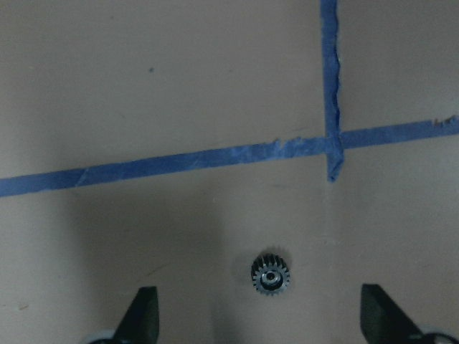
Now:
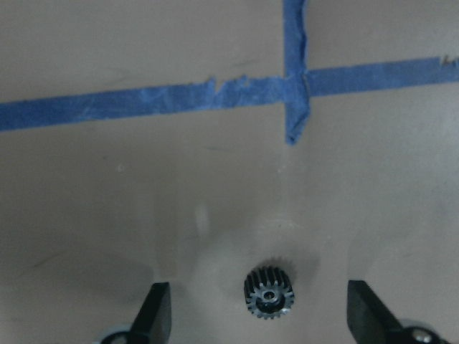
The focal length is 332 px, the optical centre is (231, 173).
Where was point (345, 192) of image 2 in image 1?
[372, 216]
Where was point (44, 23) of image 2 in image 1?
[174, 109]
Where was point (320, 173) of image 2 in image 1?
[353, 202]
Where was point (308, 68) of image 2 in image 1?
[341, 130]
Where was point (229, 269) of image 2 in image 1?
[288, 276]
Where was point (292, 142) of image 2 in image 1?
[332, 180]
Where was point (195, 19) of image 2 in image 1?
[268, 103]
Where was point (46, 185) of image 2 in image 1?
[163, 214]
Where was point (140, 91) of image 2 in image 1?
[231, 149]
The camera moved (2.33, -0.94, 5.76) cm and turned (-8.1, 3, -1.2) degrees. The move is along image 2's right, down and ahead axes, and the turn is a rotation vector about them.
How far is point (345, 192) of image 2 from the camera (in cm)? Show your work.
Same point in image 1: (372, 216)
Lens distortion: small
Without the rotation = (372, 216) rotated by (8.1, -3, 1.2) degrees = (350, 171)
Disparity in y = 171 - 192 = -21 px
Pixels from centre = 171 - 173 = -2 px
Depth = (focal length × move down - pixels from centre × move ahead) / disparity = (332 × (-0.94) - (-2) × 5.76) / (-21) = (-312.08 - (-11.52)) / (-21) = -300.56 / (-21) = 14.3 cm
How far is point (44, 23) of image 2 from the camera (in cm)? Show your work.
Same point in image 1: (174, 109)
Lens distortion: small
Without the rotation = (174, 109) rotated by (8.1, -3, 1.2) degrees = (155, 56)
Disparity in x = 155 - 44 = 111 px
Pixels from centre = 155 - 231 = -76 px
Depth = (focal length × move right - pixels from centre × move ahead) / disparity = (332 × 2.33 - (-76) × 5.76) / 111 = (773.56 - (-437.76)) / 111 = 1211.32 / 111 = 10.9 cm
